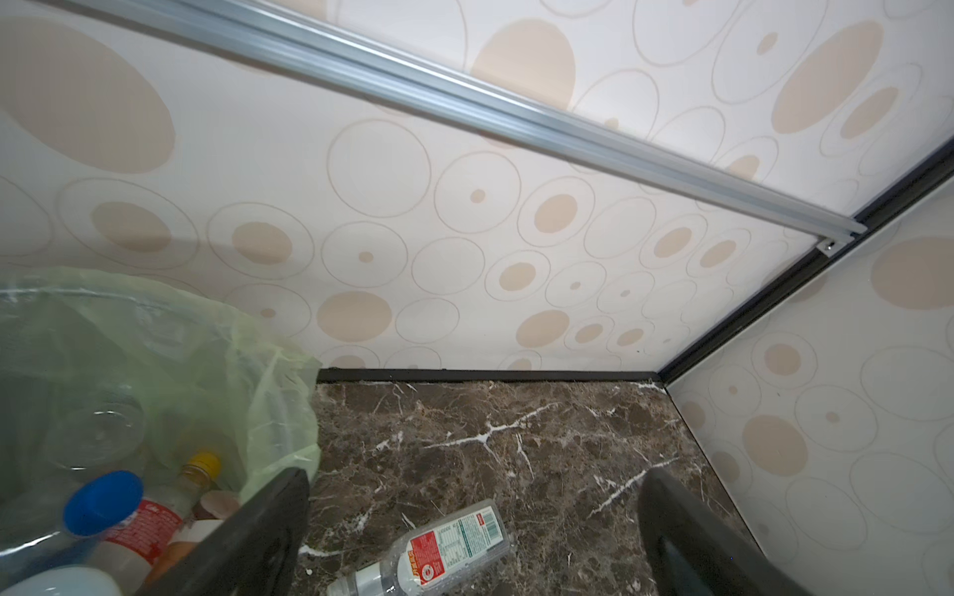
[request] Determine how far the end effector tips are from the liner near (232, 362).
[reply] 0.191 m.
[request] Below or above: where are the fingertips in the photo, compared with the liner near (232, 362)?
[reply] Below.
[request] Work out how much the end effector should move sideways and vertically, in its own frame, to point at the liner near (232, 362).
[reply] Left by 0.152 m, down by 0.041 m.
